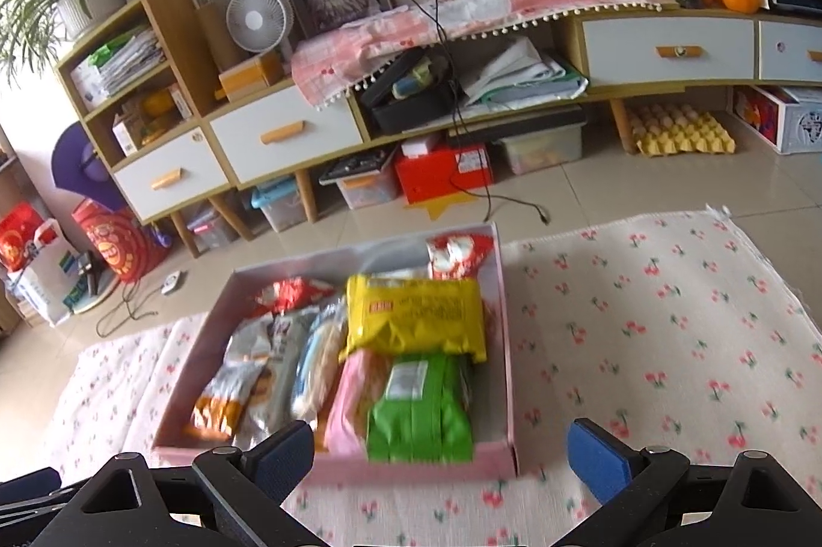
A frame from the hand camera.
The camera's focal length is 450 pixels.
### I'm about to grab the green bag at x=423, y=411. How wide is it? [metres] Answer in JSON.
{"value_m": 0.050}

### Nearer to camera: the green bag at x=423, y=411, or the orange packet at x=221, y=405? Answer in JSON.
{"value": "green bag"}

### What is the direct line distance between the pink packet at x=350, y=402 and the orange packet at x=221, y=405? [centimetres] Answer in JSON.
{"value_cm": 11.0}

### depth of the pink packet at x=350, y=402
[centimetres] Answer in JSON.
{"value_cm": 25.2}

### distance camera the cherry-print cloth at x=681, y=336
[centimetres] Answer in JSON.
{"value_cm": 28.1}

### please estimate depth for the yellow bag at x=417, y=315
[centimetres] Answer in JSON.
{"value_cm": 26.0}

